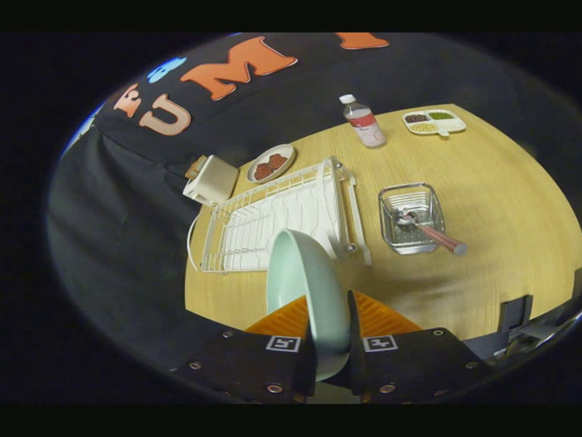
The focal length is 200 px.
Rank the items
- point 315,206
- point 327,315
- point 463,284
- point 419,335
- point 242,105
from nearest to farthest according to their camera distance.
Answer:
point 419,335, point 327,315, point 463,284, point 315,206, point 242,105

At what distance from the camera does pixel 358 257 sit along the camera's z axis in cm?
33.6

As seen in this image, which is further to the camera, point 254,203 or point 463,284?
point 254,203

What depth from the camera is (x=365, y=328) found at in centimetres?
8.3

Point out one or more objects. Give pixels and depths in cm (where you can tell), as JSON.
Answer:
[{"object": "white dish rack", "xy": [275, 221], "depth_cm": 49.8}, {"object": "pale green plate", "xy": [305, 285]}, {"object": "wooden table", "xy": [499, 200]}]

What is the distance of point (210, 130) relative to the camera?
0.68m

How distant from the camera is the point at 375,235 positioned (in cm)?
34.0

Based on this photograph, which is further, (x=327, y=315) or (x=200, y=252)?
(x=200, y=252)

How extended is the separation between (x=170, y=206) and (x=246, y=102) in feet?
2.58

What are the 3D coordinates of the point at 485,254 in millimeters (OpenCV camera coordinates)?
(301, 62, 194)

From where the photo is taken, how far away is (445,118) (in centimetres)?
33.2

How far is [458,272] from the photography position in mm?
217

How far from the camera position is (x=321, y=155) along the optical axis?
0.53m

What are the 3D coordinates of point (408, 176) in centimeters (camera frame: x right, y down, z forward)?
(23.8, -10.3, 35.1)

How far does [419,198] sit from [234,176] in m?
0.65

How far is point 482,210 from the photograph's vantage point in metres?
0.22

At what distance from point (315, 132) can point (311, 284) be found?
676mm

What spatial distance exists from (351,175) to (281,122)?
0.38 meters
